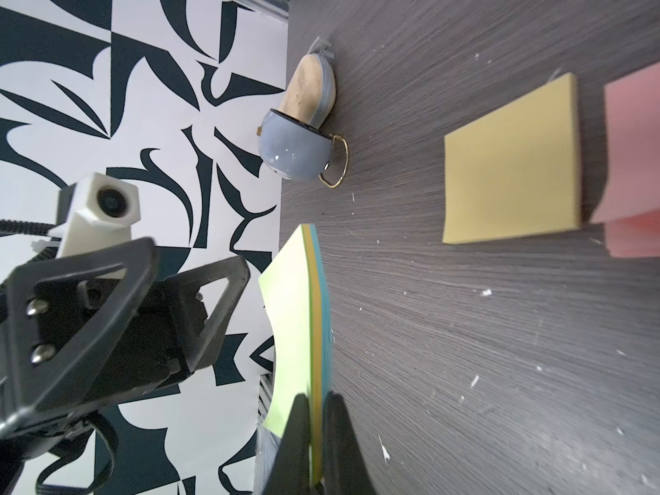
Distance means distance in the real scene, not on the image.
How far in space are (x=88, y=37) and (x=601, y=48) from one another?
65.9cm

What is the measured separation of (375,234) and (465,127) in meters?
0.123

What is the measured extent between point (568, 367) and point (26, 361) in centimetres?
25.3

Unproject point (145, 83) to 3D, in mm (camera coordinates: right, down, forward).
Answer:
(-332, -275, 492)

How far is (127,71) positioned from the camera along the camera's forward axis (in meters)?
0.478

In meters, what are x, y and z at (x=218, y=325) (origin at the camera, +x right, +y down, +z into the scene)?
(-0.071, 0.046, 0.174)

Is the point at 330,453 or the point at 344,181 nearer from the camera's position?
the point at 330,453

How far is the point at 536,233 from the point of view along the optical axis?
155 mm

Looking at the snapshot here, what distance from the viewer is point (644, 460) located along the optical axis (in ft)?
0.408

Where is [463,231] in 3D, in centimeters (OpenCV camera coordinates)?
(9.1, -1.0, 19.2)

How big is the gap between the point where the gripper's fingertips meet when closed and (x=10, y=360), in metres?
0.132

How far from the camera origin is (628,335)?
0.428 ft

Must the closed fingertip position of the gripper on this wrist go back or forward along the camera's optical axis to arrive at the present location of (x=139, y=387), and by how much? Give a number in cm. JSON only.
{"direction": "forward", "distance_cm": 5.2}

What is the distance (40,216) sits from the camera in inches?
16.97

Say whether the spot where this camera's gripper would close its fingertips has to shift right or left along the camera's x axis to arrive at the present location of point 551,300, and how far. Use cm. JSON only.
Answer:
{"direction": "right", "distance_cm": 12.4}

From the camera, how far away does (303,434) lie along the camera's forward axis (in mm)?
73

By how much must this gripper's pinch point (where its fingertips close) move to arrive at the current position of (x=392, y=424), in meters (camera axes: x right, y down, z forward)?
(0.059, 0.101, 0.161)

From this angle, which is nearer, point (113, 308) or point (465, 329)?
point (113, 308)

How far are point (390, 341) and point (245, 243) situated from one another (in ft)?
1.338

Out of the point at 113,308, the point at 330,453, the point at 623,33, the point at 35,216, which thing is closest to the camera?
the point at 330,453

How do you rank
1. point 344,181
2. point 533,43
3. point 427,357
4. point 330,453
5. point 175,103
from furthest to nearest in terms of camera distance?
point 175,103
point 344,181
point 427,357
point 533,43
point 330,453

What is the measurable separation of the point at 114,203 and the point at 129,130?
0.396 meters

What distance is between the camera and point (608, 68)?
0.465 ft

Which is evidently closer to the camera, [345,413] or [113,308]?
[345,413]

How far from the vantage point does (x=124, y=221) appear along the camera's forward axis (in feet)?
0.622

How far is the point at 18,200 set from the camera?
0.420m

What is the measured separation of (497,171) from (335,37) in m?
0.318
